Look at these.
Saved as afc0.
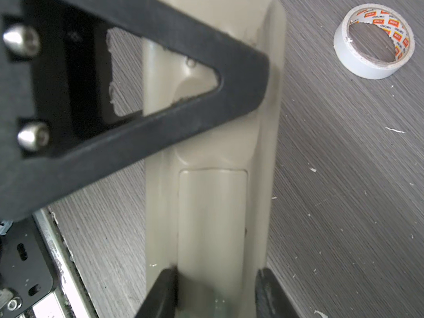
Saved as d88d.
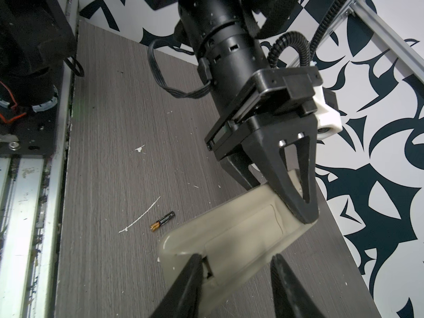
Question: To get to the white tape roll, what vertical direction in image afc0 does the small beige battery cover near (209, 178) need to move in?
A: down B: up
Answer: B

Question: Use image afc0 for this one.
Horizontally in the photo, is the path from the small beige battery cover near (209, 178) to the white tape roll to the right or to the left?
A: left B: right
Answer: B

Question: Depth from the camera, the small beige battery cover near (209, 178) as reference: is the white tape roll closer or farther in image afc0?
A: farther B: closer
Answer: A

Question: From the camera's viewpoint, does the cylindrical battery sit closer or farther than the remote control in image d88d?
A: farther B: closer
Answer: A

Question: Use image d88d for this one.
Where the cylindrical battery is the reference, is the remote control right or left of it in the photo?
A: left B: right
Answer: B

